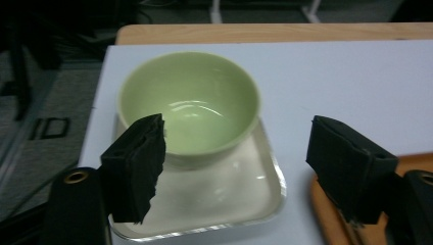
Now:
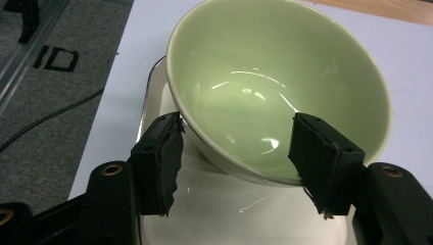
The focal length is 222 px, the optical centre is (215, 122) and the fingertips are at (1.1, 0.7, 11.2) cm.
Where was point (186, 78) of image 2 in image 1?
[136, 114]
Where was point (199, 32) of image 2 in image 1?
[139, 85]
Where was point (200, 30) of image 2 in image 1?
[139, 84]
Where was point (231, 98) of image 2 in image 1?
[176, 122]
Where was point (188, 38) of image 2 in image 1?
[131, 90]
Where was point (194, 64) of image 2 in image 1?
[141, 106]
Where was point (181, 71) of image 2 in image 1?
[130, 111]
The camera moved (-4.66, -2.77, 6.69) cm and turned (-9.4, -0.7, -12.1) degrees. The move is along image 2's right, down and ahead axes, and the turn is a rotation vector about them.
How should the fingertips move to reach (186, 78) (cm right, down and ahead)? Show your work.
In image 1: (136, 114)
Lens distortion: small
Corrected for the turn = (136, 114) rotated by (9.4, 0.7, 12.1) degrees = (144, 61)
Parallax in x = 144 - 186 = -42 px
Pixels from centre = 144 - 215 = -71 px
Depth = (focal length · move right - pixels from centre · move ahead) / parallax = (222 · (-4.66) - (-71) · 6.69) / (-42) = (-1034.52 - (-474.99)) / (-42) = -559.53 / (-42) = 13.3 cm
Right of the camera = (x - centre x) · depth / focal length = (186 - 215) · 13.3 / 222 = -1.7 cm
Down from the camera = (y - centre y) · depth / focal length = (78 - 122) · 13.3 / 222 = -2.6 cm
From the fingertips = (right, down, depth) - fingertips = (-1.7, -2.6, 13.3) - (1.1, 0.7, 11.2) = (-2.8, -3.3, 2.1) cm
Between the fingers? no
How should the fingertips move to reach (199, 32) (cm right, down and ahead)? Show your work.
In image 1: (139, 85)
Lens distortion: small
Corrected for the turn = (139, 85) rotated by (9.4, 0.7, 12.1) degrees = (152, 31)
Parallax in x = 152 - 199 = -47 px
Pixels from centre = 152 - 215 = -63 px
Depth = (focal length · move right - pixels from centre · move ahead) / parallax = (222 · (-4.66) - (-63) · 6.69) / (-47) = (-1034.52 - (-421.47)) / (-47) = -613.05 / (-47) = 13.0 cm
Right of the camera = (x - centre x) · depth / focal length = (199 - 215) · 13.0 / 222 = -0.9 cm
Down from the camera = (y - centre y) · depth / focal length = (32 - 122) · 13.0 / 222 = -5.3 cm
From the fingertips = (right, down, depth) - fingertips = (-0.9, -5.3, 13.0) - (1.1, 0.7, 11.2) = (-2.0, -6.0, 1.8) cm
Between the fingers? no
